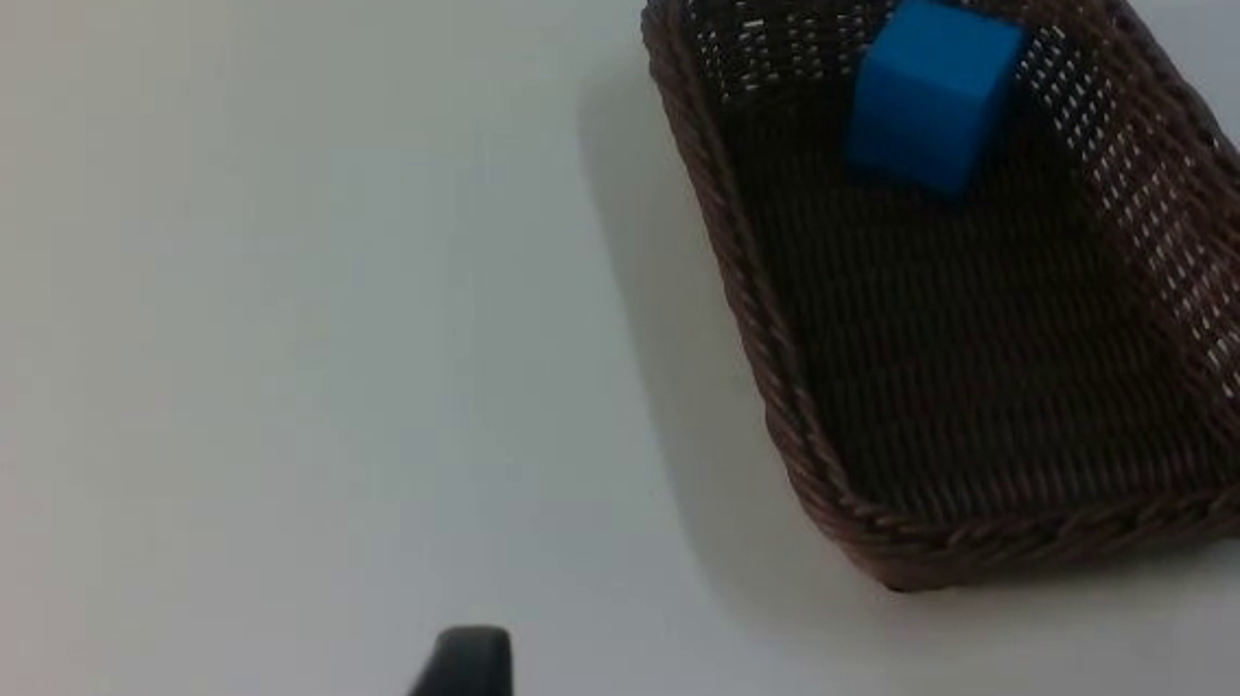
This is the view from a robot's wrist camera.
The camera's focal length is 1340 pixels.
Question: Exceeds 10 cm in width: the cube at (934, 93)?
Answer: no

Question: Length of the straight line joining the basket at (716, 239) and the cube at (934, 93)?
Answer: 11.6 cm

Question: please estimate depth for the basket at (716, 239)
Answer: 46.7 cm

